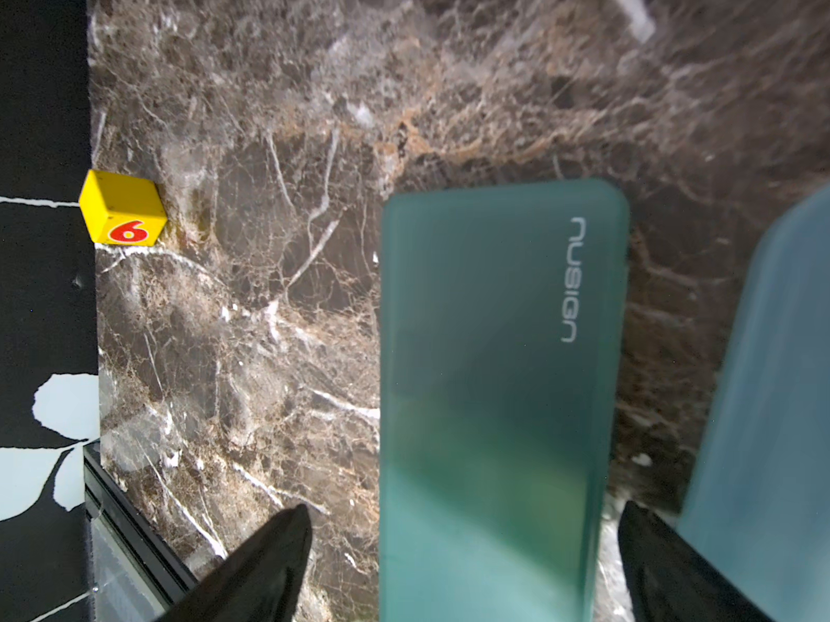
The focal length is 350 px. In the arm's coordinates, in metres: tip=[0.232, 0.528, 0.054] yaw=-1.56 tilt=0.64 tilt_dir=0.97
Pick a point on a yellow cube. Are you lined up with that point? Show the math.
Yellow cube: pixel (122, 208)
Where the gripper would land if lowered straight down: (510, 467)
Error right in the image ≈ -0.228 m
Error up in the image ≈ 0.097 m
Image right, in the arm's axes = (cos(yaw), sin(yaw)) = (cos(-1.56), sin(-1.56)) = (0.011, -1.000)
Image up, in the arm's axes = (-sin(yaw), cos(yaw)) = (1.000, 0.011)
Move = error right × image right + error up × image up = -0.228 × (0.011, -1.000) + 0.097 × (1.000, 0.011) = (0.094, 0.229) m
New position = tip + move = (0.232, 0.528) + (0.094, 0.229) = (0.326, 0.757) m
Distance to move = √(0.094² + 0.229²) = 0.248 m
Lined up (within 0.02 m)? 0.248 ≥ 0.02, so no
